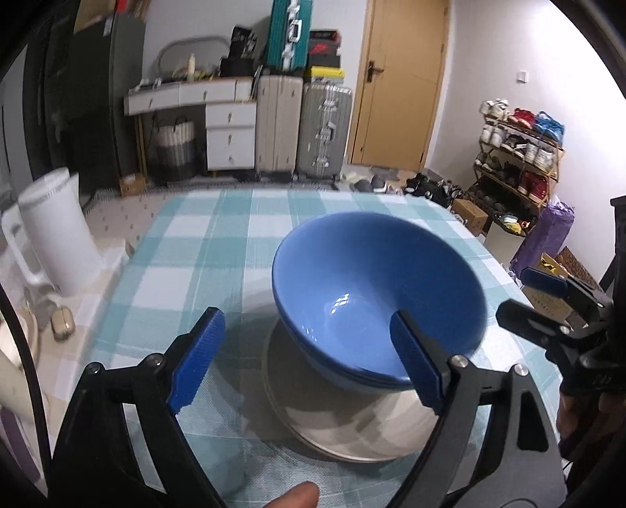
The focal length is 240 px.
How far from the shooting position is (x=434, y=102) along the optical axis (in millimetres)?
2328

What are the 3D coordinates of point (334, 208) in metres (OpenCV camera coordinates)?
(0.071, -0.095, 0.602)

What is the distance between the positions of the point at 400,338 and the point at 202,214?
515 mm

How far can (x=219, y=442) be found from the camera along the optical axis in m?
0.17

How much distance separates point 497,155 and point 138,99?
3260 mm

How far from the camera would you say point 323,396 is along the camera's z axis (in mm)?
206

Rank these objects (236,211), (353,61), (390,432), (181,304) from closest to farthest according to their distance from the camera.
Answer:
(390,432) < (181,304) < (236,211) < (353,61)

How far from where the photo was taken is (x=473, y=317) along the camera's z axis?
0.17 meters

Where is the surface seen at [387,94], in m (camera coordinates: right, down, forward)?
(0.929, -1.749, 2.252)

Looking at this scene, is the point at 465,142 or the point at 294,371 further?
the point at 465,142

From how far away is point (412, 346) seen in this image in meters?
0.09

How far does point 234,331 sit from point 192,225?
0.948 feet

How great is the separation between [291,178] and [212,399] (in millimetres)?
2056

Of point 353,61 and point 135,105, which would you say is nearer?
point 135,105

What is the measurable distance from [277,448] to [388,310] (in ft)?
0.62

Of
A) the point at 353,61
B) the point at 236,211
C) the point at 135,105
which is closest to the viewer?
the point at 236,211

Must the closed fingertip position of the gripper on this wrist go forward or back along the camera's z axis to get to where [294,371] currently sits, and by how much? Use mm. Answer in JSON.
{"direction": "forward", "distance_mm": 91}

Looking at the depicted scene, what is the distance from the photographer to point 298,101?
1.66 meters

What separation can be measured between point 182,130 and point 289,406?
2120 mm

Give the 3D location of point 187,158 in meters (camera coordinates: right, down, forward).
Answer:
(-1.053, -0.773, 1.831)

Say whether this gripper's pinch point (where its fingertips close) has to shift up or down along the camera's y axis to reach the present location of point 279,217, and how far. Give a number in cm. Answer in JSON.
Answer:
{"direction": "up", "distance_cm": 9.9}

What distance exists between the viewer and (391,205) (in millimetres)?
653

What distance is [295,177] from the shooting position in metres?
2.14

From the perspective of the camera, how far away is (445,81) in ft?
7.15

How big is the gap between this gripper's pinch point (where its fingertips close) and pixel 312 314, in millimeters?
102

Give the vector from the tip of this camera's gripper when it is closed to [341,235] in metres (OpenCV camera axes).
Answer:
(0.037, -0.045, 0.121)

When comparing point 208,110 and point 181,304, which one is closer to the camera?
point 181,304
